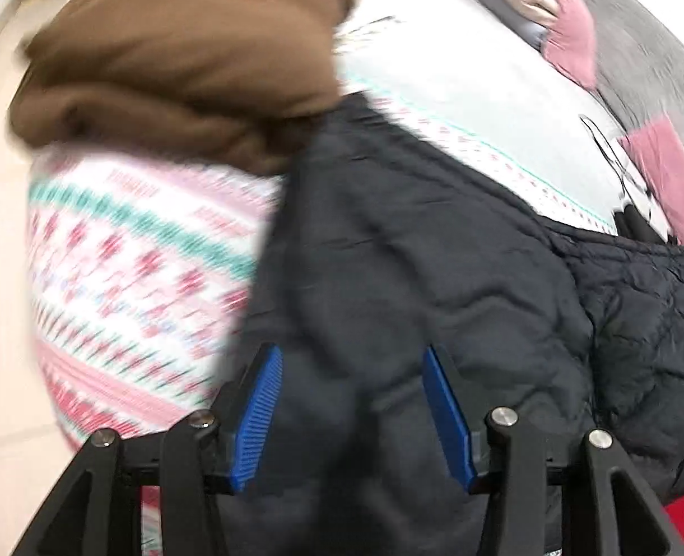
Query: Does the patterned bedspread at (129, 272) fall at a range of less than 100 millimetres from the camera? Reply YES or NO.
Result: NO
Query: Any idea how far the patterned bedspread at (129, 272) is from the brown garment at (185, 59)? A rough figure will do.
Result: Just about 129 millimetres.
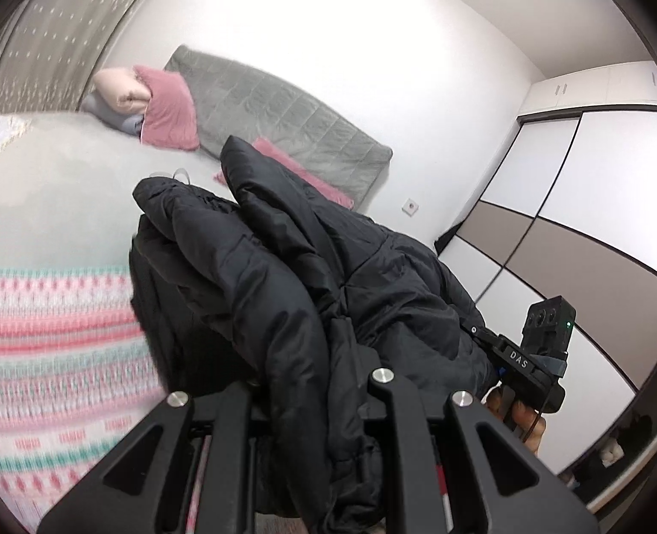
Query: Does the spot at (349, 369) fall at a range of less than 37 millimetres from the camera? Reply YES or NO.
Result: NO
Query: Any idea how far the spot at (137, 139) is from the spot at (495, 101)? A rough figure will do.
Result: Just about 2293 millimetres.
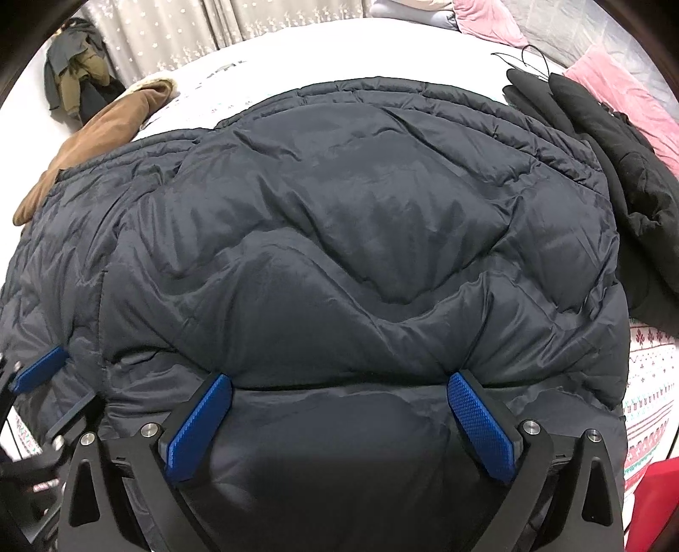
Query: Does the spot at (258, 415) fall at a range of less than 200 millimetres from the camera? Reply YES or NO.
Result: YES
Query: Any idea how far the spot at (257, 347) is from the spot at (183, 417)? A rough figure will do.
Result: Just about 41 millimetres.
